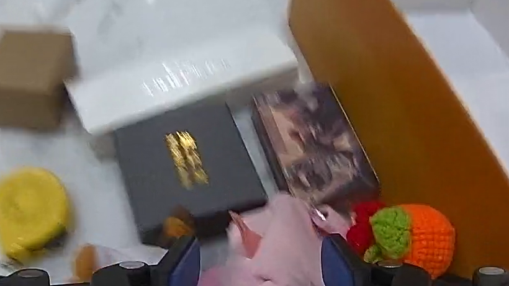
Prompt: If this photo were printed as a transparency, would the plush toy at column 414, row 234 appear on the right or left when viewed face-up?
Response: right

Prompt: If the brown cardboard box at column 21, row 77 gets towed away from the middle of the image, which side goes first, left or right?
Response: left

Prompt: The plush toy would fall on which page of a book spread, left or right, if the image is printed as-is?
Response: right

